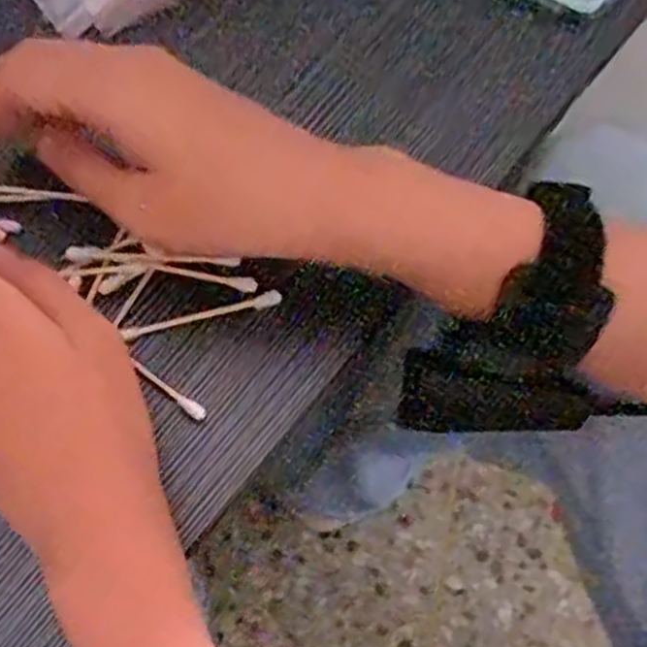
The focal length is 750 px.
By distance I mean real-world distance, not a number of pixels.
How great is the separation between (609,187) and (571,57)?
0.059m

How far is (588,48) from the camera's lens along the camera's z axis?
38.1cm

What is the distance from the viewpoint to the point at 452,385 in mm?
314

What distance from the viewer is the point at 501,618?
765 millimetres

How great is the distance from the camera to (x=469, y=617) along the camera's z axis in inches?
29.92

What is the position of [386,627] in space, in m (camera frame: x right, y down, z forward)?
(0.063, 0.304, 0.735)

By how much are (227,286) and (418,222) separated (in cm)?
8.3

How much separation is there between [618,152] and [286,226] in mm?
181

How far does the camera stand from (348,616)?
73.4 cm

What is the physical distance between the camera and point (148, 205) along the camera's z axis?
0.259 metres

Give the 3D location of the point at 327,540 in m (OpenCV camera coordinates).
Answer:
(0.004, 0.223, 0.758)

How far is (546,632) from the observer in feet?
2.507

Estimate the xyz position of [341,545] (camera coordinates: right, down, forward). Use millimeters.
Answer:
(19, 228, 758)

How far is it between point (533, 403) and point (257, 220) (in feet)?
0.438

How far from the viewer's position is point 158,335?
0.983 feet

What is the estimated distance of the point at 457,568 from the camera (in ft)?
2.553
